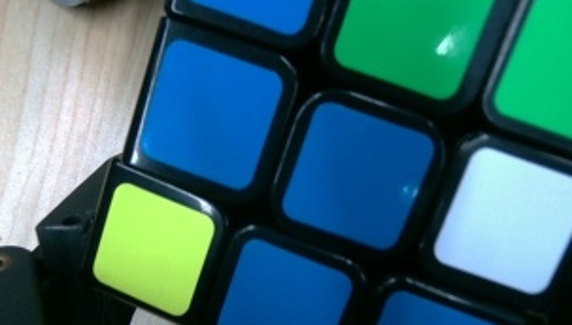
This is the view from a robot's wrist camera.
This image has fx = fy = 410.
Input: Give the depth of the spot at pixel (x=19, y=67) relative to the camera. Use centimetres.
Output: About 12.8 centimetres.
Input: Of the spot at pixel (x=348, y=227) and the spot at pixel (x=17, y=29), is the latter farther from the camera? Write 1 for yes and 0 for no.
Output: 1
Input: How far from the spot at pixel (x=17, y=29) is the spot at pixel (x=348, y=227) in centimetres?
Output: About 13.8 centimetres.
Input: Report the depth value at the spot at pixel (x=17, y=46). Use centimetres.
Output: About 13.1 centimetres.
Input: Need the closer of the spot at pixel (x=433, y=208) and the spot at pixel (x=84, y=150) to the camera.
Output: The spot at pixel (x=433, y=208).
